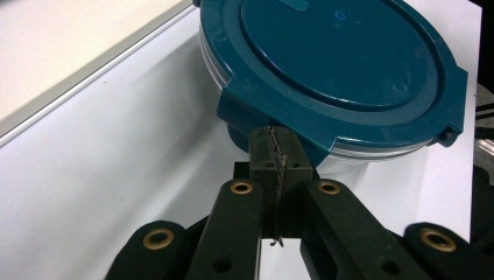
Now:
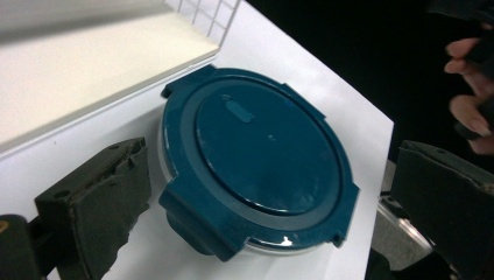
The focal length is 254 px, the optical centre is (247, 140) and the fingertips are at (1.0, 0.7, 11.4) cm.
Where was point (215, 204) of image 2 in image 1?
[287, 103]
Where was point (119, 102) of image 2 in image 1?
[156, 32]
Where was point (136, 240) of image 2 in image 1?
[190, 163]
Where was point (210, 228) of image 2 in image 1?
[286, 129]
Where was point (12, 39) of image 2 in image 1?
out of view
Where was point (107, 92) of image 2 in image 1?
[144, 21]
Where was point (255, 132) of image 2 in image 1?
[317, 21]
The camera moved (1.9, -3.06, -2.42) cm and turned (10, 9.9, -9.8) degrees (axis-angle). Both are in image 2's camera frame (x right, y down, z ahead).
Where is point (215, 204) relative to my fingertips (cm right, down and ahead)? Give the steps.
Match in image 1: (287, 103)
Lens distortion: small
Corrected for the turn = (287, 103) rotated by (-10, -9.9, 9.8) degrees = (245, 151)
Parallax in y = 151 - 204 = -53 px
Pixels from centre = 151 - 140 = 11 px
Depth = (focal length * move down - pixels from centre * move ahead) / parallax = (254 * (-3.06) - 11 * (-2.42)) / (-53) = (-777.24 - (-26.62)) / (-53) = -750.62 / (-53) = 14.2 cm
Right of the camera = (x - centre x) * depth / focal length = (215 - 247) * 14.2 / 254 = -1.8 cm
Down from the camera = (y - centre y) * depth / focal length = (204 - 140) * 14.2 / 254 = 3.6 cm
From the fingertips = (right, down, depth) - fingertips = (-1.8, 3.6, 14.2) - (1.0, 0.7, 11.4) = (-2.8, 2.9, 2.8) cm
Would closing now pinch that exact spot? no
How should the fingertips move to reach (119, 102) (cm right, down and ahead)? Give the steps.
Match in image 1: (156, 32)
Lens distortion: small
Corrected for the turn = (156, 32) rotated by (-10, -9.9, 9.8) degrees = (128, 58)
Parallax in y = 58 - 102 = -44 px
Pixels from centre = 58 - 140 = -82 px
Depth = (focal length * move down - pixels from centre * move ahead) / parallax = (254 * (-3.06) - (-82) * (-2.42)) / (-44) = (-777.24 - 198.44) / (-44) = -975.68 / (-44) = 22.2 cm
Right of the camera = (x - centre x) * depth / focal length = (119 - 247) * 22.2 / 254 = -11.2 cm
Down from the camera = (y - centre y) * depth / focal length = (102 - 140) * 22.2 / 254 = -3.3 cm
From the fingertips = (right, down, depth) - fingertips = (-11.2, -3.3, 22.2) - (1.0, 0.7, 11.4) = (-12.2, -4.0, 10.8) cm
Would closing now pinch that exact spot? no
